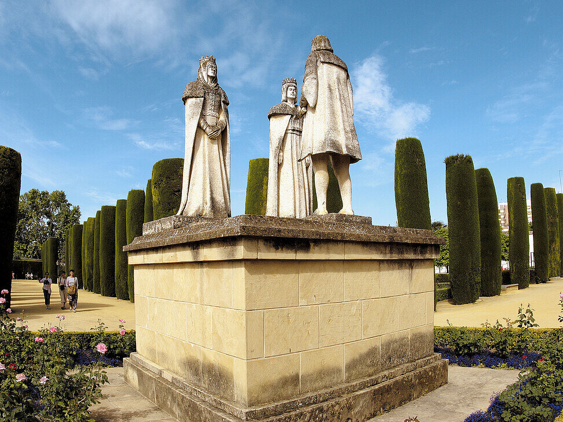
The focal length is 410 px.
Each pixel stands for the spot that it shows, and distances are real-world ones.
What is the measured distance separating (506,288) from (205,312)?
2150 centimetres

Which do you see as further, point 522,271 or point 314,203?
point 522,271

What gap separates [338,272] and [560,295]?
14.6 ft

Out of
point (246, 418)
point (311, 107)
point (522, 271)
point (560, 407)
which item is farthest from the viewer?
point (522, 271)

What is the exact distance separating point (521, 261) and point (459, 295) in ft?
22.6

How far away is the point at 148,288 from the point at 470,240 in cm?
1596

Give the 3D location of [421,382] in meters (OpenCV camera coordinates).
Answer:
(1.74, 2.13, 5.12)

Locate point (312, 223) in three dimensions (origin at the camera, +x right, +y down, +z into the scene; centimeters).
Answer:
(32, 12, 422)

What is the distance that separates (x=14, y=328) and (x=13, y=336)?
32.9 inches

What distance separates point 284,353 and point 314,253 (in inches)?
38.7

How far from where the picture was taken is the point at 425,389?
204 inches

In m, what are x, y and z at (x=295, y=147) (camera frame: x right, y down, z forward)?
(0.30, -1.34, 8.66)

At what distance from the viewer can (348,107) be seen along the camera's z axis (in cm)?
555

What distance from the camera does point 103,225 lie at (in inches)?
906

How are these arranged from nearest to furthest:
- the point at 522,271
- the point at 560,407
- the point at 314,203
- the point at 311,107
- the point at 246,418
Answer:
1. the point at 246,418
2. the point at 560,407
3. the point at 311,107
4. the point at 314,203
5. the point at 522,271

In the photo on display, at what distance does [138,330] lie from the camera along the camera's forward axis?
5894mm

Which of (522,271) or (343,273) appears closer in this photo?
(343,273)

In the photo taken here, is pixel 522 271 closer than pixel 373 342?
No

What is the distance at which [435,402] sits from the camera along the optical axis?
16.0ft

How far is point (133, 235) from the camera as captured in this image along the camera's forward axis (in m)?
19.8

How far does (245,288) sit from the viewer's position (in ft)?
11.6

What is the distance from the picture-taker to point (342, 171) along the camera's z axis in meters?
5.54

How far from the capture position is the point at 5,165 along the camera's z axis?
549 inches
